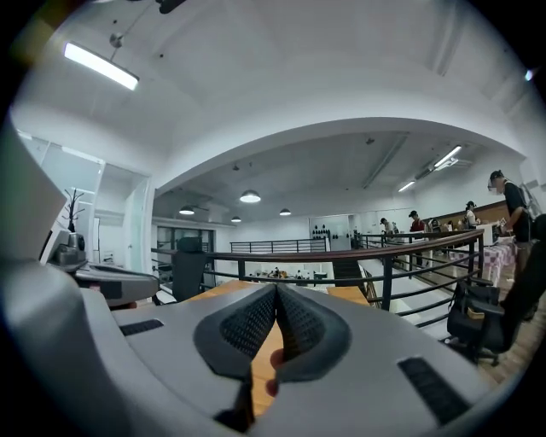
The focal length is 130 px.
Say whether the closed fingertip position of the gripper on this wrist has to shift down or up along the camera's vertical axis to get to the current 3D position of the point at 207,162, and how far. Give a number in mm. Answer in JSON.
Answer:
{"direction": "up", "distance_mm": 917}

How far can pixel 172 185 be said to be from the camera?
216.8cm

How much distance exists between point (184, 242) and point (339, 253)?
1.577 metres

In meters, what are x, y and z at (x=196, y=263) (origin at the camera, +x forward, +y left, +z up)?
(1.184, 0.827, -0.439)

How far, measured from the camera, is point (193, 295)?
1084 mm

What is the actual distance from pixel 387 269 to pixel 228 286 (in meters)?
1.336

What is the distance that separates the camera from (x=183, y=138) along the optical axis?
2.113 meters

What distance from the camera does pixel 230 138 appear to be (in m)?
1.550

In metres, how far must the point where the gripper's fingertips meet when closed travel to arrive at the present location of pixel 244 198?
3.609

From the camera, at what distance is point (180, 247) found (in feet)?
4.238

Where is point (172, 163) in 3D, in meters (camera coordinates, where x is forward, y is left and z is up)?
(2.091, 2.107, 1.168)

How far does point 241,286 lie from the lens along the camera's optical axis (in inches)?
38.33

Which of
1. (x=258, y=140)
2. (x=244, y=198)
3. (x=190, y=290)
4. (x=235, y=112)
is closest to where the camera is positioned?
(x=190, y=290)

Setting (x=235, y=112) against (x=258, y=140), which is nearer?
(x=258, y=140)

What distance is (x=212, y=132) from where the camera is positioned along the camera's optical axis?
5.753 feet

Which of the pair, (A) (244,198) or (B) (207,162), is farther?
(A) (244,198)

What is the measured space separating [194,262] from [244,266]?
1.776ft

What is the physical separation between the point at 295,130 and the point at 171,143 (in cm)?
304.1

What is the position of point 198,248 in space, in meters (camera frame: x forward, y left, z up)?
(1.269, 0.850, -0.303)

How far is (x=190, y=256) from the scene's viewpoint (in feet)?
4.029

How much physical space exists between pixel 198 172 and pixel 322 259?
2201 millimetres

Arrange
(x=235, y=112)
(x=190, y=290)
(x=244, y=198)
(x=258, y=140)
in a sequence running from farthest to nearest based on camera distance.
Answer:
(x=244, y=198), (x=235, y=112), (x=258, y=140), (x=190, y=290)

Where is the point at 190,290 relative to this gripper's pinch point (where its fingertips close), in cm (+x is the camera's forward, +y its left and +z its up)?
(100.3, 88.7, -67.2)

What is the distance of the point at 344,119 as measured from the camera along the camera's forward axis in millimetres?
1054

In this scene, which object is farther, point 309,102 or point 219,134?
point 219,134

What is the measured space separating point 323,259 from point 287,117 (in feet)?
5.175

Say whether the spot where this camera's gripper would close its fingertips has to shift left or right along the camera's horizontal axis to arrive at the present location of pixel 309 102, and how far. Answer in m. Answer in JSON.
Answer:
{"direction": "right", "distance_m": 0.405}
